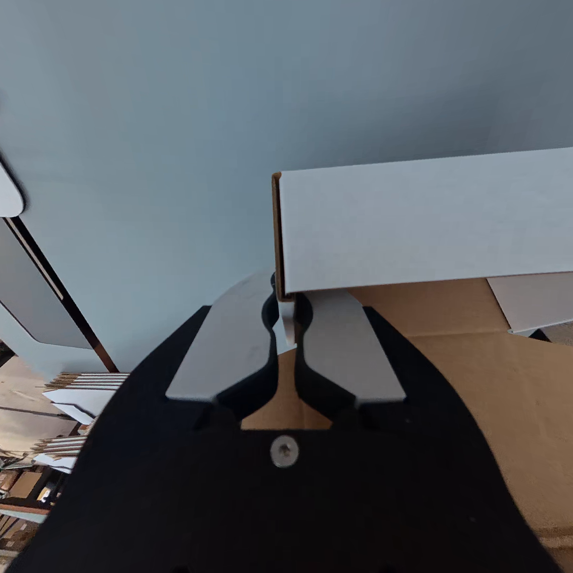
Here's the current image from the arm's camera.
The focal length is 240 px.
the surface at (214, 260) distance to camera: 0.263 m.
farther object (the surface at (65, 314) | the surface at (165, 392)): The surface at (65, 314).
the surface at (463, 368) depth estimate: 0.151 m.
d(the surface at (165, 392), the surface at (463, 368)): 0.169 m.
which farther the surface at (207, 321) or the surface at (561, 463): The surface at (561, 463).
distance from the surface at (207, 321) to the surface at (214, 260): 0.188 m.
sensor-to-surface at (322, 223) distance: 0.084 m.
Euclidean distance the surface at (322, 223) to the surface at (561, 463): 0.179 m.
